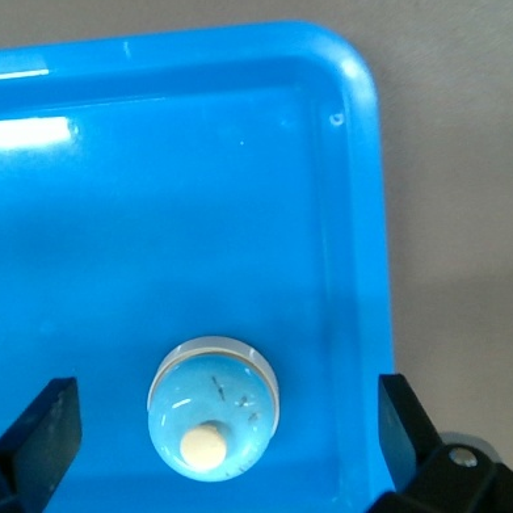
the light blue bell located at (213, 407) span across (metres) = 0.061
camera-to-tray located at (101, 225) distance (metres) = 0.245
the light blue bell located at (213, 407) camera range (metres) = 0.219
